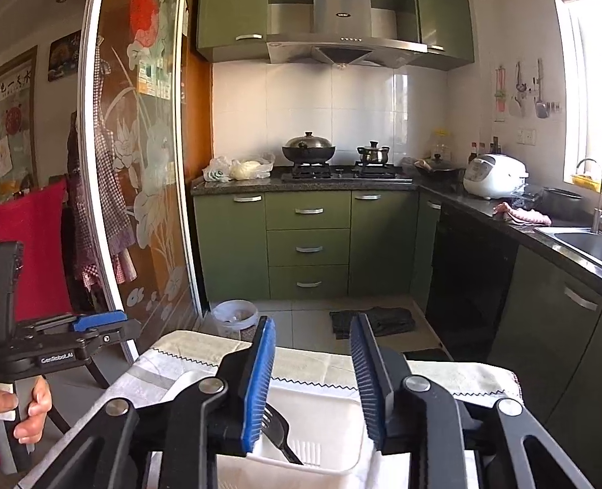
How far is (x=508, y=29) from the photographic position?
120.4 cm

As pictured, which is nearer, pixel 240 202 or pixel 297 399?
pixel 297 399

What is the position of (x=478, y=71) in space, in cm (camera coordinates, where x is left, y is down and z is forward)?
(-114.7, -114.1, 157.7)

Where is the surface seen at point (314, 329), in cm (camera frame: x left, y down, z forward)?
(-7.5, 48.1, 173.0)

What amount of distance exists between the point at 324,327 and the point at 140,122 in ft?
4.61

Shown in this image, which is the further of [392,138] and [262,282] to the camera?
[392,138]

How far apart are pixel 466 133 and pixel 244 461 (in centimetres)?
219.7

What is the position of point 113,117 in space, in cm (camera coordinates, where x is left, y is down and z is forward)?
(61.0, -41.6, 82.5)

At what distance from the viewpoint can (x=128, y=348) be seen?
89.0cm

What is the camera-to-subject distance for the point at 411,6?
1502mm

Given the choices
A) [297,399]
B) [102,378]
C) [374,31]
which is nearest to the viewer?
[297,399]

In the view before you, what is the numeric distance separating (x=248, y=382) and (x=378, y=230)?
1.71m

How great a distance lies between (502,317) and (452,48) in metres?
1.63

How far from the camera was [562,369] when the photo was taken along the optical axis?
579 mm

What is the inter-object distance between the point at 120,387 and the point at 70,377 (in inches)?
52.68

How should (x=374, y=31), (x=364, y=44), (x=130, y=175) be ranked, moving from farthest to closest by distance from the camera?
(x=374, y=31) → (x=364, y=44) → (x=130, y=175)

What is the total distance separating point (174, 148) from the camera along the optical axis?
4.640 feet

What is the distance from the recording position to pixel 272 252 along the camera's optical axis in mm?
1762

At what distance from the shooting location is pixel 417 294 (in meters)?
1.76

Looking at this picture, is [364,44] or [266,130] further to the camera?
[266,130]

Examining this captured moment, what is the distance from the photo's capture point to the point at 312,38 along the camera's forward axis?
4.762 ft

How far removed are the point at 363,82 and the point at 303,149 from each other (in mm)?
762

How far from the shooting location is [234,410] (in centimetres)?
7.1
